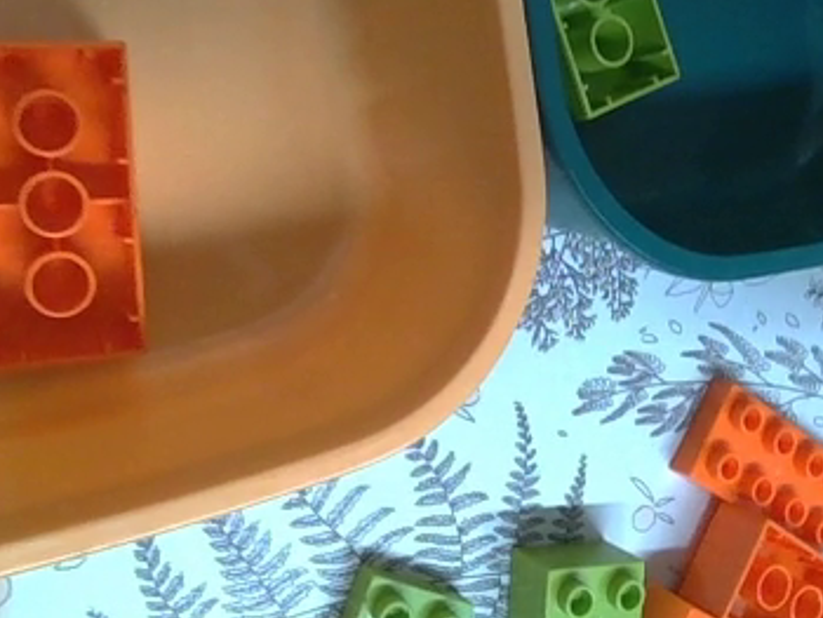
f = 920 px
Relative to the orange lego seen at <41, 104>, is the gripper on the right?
Yes

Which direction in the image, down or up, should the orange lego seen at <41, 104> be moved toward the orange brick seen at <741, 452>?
Down

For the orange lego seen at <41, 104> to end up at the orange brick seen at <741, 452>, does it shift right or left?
Right

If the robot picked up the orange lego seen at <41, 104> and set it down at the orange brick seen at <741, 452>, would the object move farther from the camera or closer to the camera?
Farther

